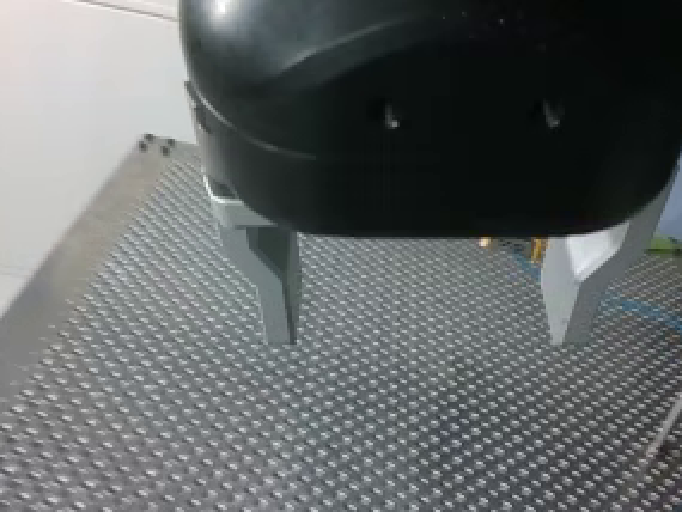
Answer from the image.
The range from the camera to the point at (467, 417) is 680 millimeters.
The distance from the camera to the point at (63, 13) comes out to 1465 millimeters.
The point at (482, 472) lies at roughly 624 millimeters from the camera.
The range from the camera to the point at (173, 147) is 1047 millimeters.
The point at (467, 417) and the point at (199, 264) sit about 342 millimeters from each other.
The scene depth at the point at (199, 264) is 819 millimeters.
